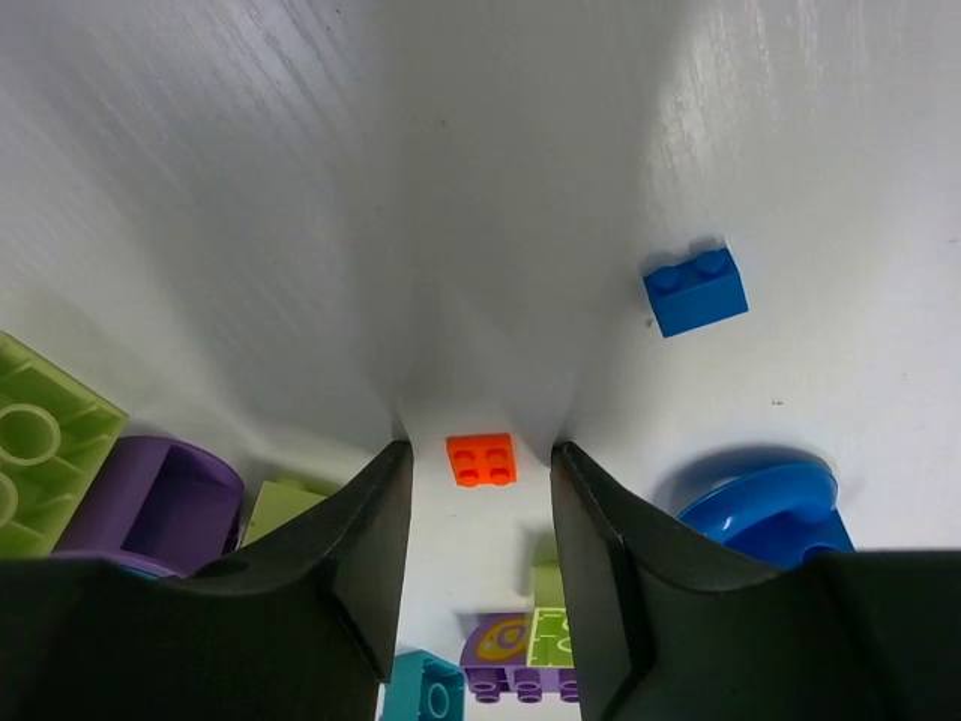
In the camera image, which way should you not move to go from the larger lime green block at pixel <57, 427> toward the tiny blue lego at pixel <695, 293>, left or right?
=> Left.
In image terms, which way, left or right, should the gripper shift to go from the tiny blue lego at pixel <695, 293> over to the larger lime green block at pixel <57, 427>?
=> Left.
